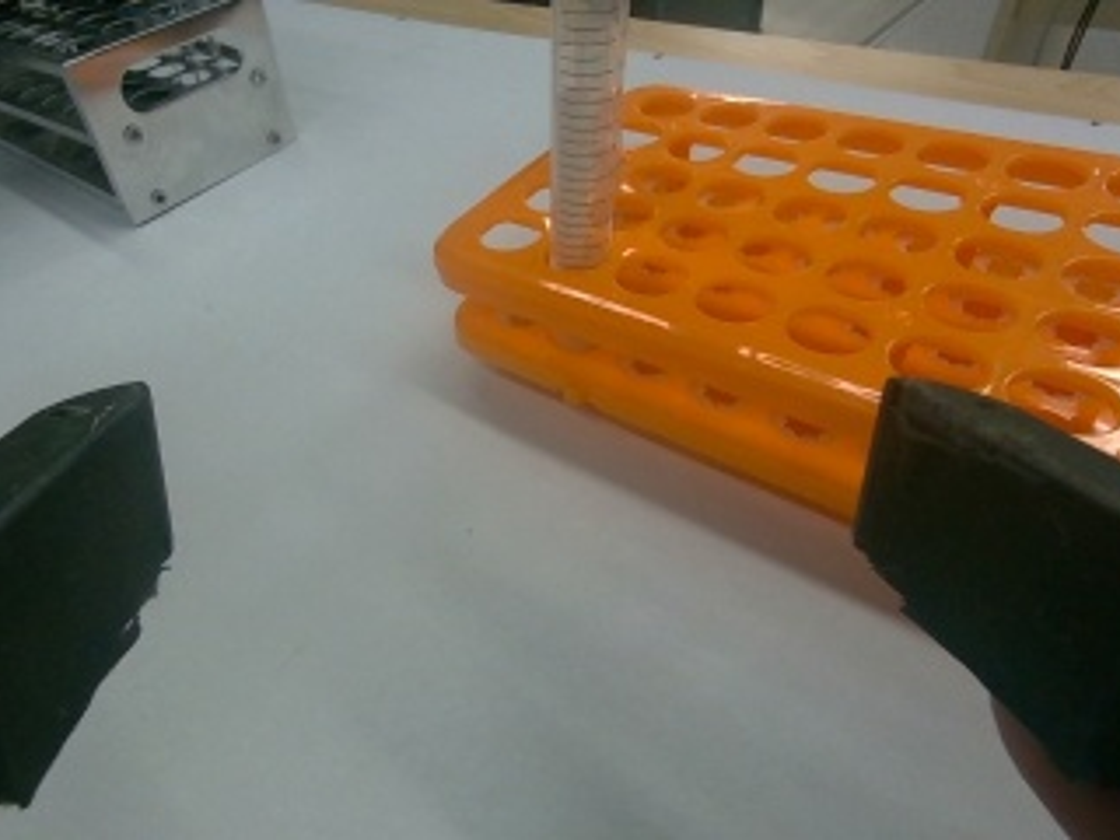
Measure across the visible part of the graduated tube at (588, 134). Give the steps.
Real span ≈ 1.6 cm
Edge pixels: (551, 134), (621, 134)
Apparent span = 621 − 551 = 70 px
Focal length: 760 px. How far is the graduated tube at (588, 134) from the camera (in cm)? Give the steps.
Distance from the camera = focal length × real span ÷ apparent span = 760 × 1.6 ÷ 70 = 17.4 cm
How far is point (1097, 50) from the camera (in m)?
1.21
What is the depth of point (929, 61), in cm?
41.6
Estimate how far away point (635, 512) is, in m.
0.20
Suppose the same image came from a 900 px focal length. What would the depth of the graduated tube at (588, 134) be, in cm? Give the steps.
Distance from the camera = focal length × real span ÷ apparent span = 900 × 1.6 ÷ 70 = 20.6 cm
